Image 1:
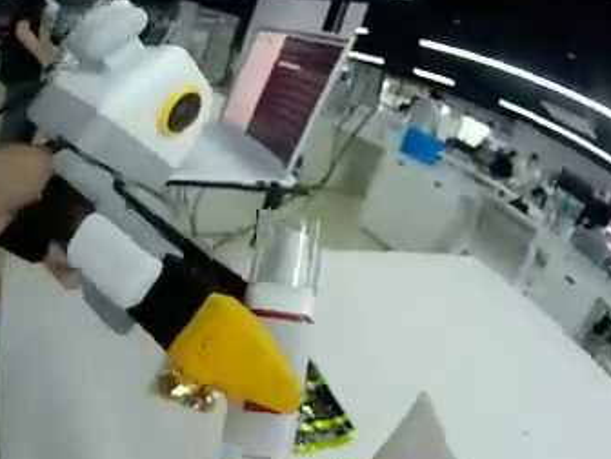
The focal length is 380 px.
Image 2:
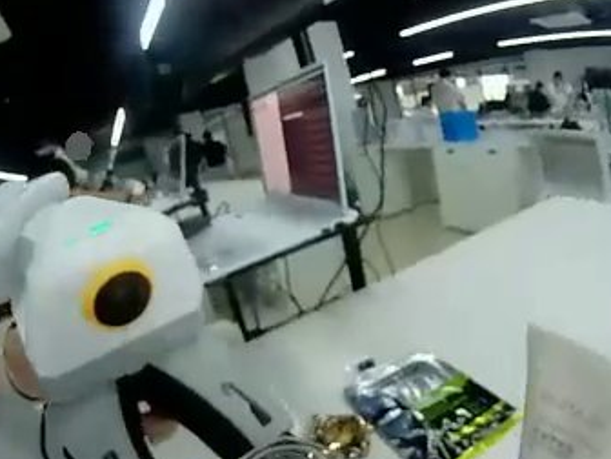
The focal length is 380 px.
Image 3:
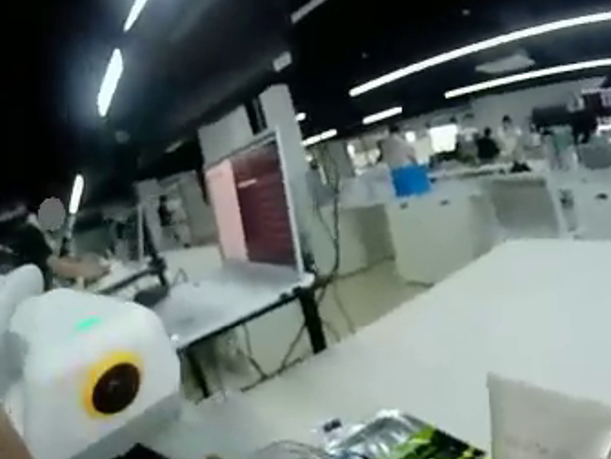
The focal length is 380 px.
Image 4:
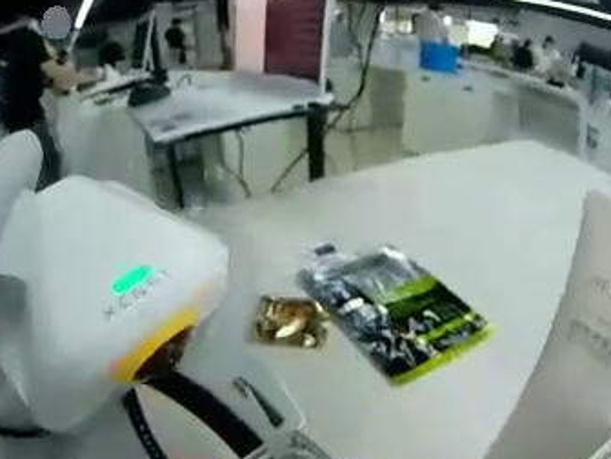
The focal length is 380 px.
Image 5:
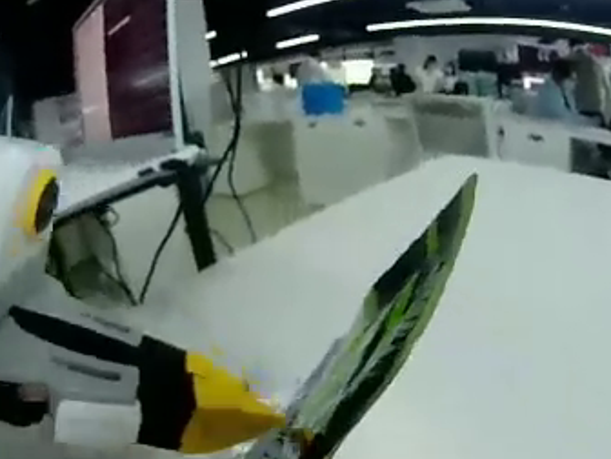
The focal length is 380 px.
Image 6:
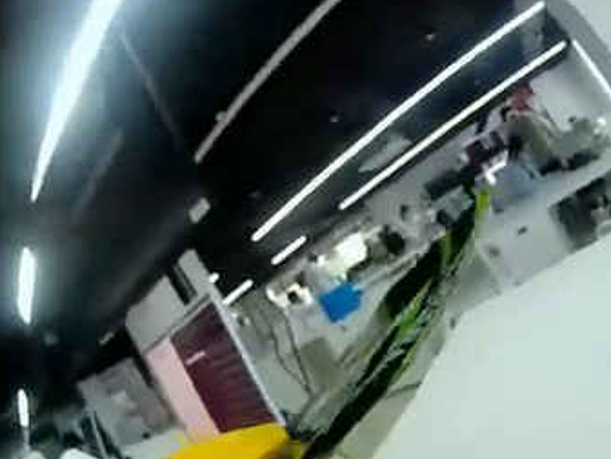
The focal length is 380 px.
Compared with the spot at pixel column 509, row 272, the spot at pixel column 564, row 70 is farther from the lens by two hundred twenty-four centimetres.
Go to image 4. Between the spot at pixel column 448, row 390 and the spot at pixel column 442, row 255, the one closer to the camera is the spot at pixel column 448, row 390.
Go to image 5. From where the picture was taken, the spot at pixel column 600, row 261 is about thirty-four centimetres away.
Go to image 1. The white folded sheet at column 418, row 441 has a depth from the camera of fifteen centimetres.
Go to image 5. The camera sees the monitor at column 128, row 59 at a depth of thirty-nine centimetres.
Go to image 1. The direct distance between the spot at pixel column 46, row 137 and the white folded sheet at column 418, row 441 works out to twenty-one centimetres.
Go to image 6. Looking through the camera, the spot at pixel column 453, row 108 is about five hundred thirty-five centimetres away.
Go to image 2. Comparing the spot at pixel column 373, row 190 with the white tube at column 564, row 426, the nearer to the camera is the white tube at column 564, row 426.
